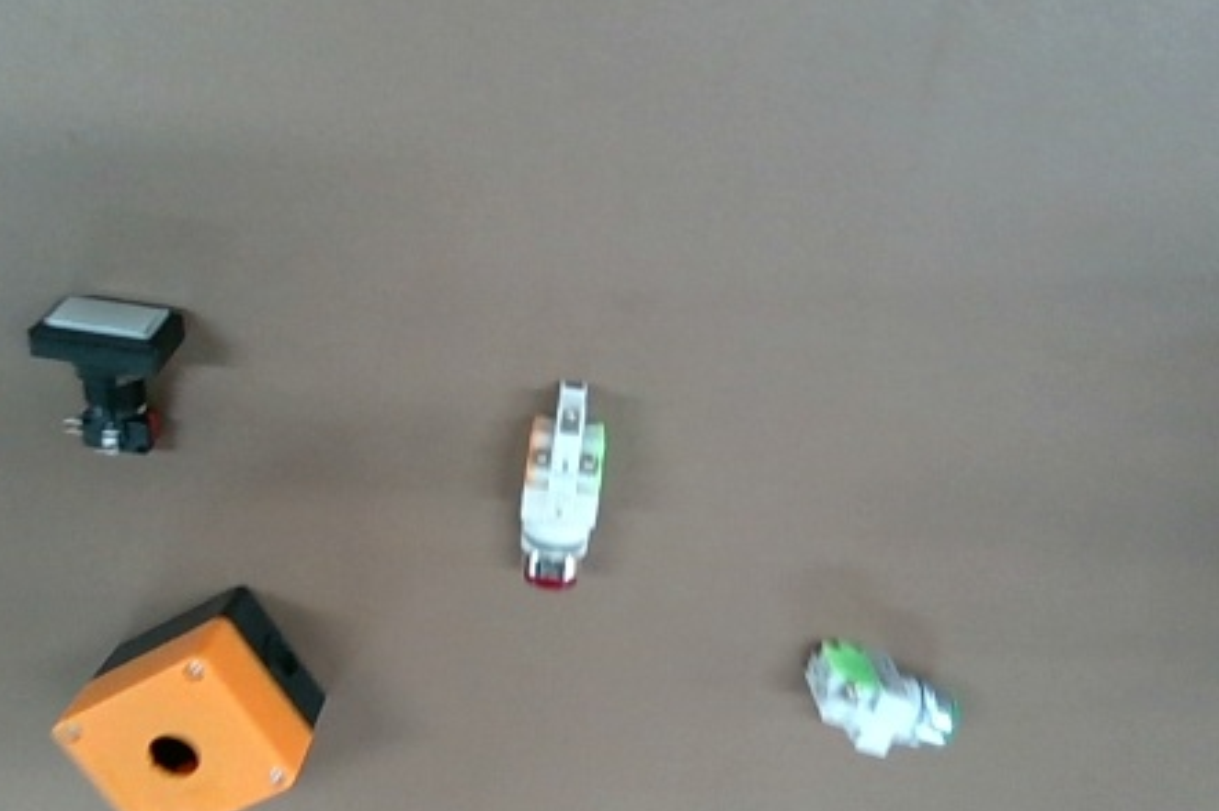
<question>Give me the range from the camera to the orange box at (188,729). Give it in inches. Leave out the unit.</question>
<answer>17.2</answer>
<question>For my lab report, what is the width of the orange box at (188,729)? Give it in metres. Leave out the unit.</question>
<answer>0.095</answer>
